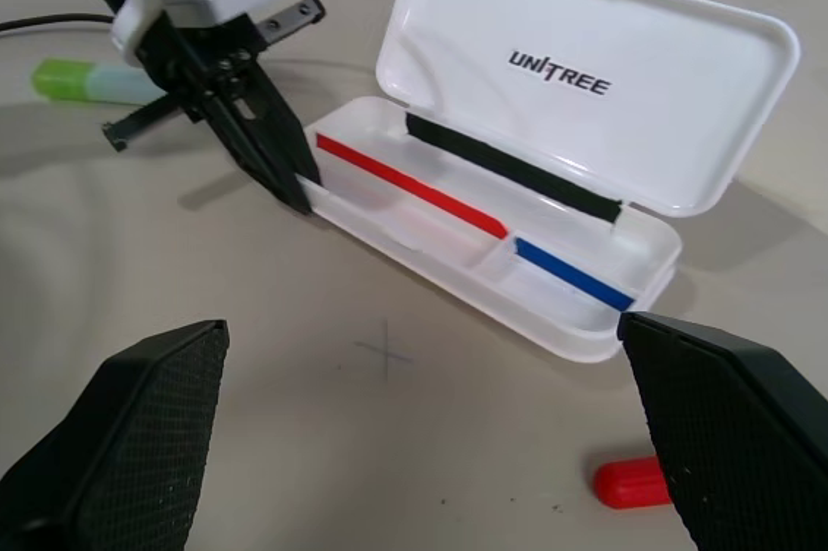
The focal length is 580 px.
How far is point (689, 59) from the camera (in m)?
0.247
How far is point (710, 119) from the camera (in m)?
0.252
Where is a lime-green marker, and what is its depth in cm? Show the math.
Pixel: (60, 79)
Opposite edges: (97, 101), (99, 64)
Span in the image = sqrt((99 - 97)^2 + (101 - 64)^2) = 37 px
Actual span ≈ 2.2 cm
Distance = focal length * actual span / span in the image = 580 * 2.2 / 37 = 34.5 cm
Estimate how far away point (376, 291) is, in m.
0.269
